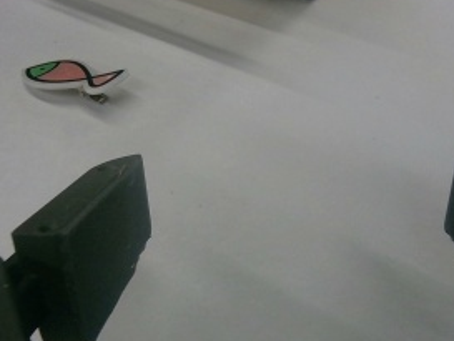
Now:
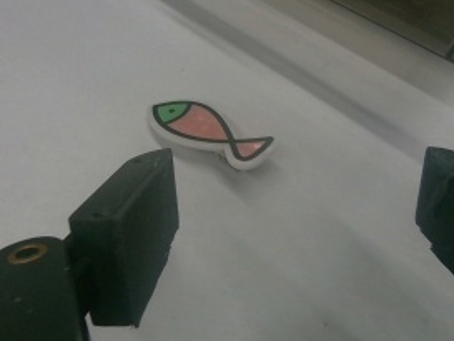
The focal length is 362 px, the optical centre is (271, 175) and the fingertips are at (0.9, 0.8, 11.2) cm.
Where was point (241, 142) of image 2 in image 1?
[97, 77]
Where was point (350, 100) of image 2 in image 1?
[202, 43]
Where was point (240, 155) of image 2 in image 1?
[94, 84]
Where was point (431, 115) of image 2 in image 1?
[271, 44]
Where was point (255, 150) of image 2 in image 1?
[107, 79]
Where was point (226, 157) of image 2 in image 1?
[84, 89]
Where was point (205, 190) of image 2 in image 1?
[72, 122]
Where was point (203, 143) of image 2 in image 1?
[66, 84]
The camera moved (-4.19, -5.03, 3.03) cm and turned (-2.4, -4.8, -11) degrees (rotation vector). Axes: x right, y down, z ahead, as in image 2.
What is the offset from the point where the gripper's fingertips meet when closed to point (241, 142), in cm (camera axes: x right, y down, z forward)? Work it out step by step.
In image 1: (97, 77)
Lens distortion: small
Corrected for the turn = (97, 77) rotated by (2.4, 4.8, 11) degrees = (153, 36)
Shift in y = 36 - 142 = -106 px
Pixels from centre = 36 - 175 = -139 px
Depth = (focal length × move down - pixels from centre × move ahead) / shift = (362 × (-5.03) - (-139) × 3.03) / (-106) = (-1820.86 - (-421.17)) / (-106) = -1399.69 / (-106) = 13.2 cm
Right of the camera = (x - centre x) × depth / focal length = (241 - 271) × 13.2 / 362 = -1.1 cm
Down from the camera = (y - centre y) × depth / focal length = (142 - 175) × 13.2 / 362 = -1.2 cm
From the fingertips = (right, down, depth) - fingertips = (-1.1, -1.2, 13.2) - (0.9, 0.8, 11.2) = (-2.0, -2.0, 2.0) cm
Between the fingers? no
